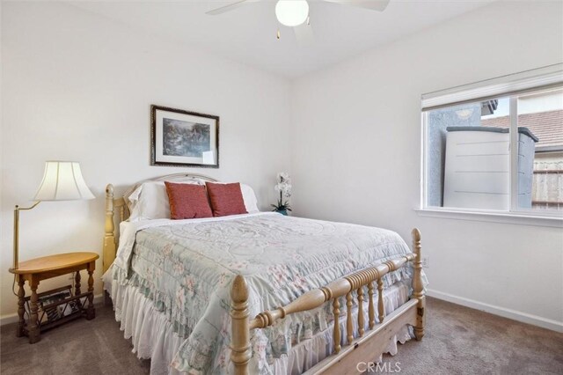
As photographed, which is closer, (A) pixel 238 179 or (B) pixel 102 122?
(B) pixel 102 122

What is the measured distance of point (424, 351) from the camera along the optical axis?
71.1 inches

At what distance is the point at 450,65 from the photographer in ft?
8.55

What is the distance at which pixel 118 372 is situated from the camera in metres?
1.60

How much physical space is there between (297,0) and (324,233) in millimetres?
1451

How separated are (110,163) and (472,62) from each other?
11.6 feet

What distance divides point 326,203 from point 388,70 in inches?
69.8

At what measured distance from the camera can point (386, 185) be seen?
3084 mm

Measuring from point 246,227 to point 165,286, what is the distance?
2.40 feet

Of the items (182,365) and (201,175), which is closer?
(182,365)

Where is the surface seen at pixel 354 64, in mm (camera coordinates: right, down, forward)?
(913, -1526, 3355)

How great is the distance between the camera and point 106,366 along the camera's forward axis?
1652mm

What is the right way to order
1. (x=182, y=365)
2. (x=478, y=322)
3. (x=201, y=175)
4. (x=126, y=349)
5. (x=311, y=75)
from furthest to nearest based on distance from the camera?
(x=311, y=75) > (x=201, y=175) > (x=478, y=322) > (x=126, y=349) > (x=182, y=365)

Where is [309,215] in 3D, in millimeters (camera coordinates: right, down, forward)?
(405, 405, 3949)

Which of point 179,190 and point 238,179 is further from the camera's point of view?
point 238,179

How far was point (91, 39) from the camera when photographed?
252cm

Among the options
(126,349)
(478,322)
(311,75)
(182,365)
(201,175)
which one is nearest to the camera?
(182,365)

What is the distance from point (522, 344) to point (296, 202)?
282 centimetres

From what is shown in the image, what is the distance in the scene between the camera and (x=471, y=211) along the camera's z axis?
2.54 m

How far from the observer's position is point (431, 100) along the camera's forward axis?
9.04 feet

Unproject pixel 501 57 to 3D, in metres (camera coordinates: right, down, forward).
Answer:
(1.90, -1.12, 2.32)

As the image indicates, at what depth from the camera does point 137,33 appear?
2.79 m

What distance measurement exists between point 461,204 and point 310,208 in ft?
6.08
